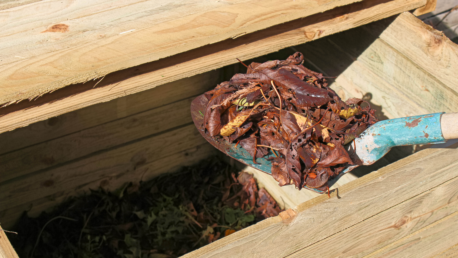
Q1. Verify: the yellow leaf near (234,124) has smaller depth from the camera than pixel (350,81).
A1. Yes

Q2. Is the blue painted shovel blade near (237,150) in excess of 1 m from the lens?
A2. No

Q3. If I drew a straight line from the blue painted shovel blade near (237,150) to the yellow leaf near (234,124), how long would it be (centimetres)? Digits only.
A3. 6.0

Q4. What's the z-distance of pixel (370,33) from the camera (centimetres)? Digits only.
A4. 103.0

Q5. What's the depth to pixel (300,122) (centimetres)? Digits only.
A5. 80.2

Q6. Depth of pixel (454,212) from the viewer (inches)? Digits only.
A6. 34.6

